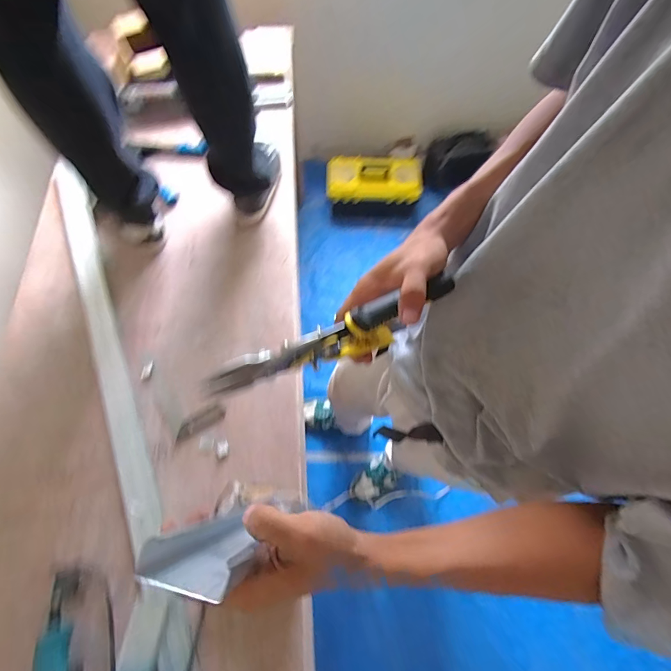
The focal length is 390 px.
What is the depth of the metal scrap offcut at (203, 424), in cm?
74.1
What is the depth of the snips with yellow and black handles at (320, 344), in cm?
34.1
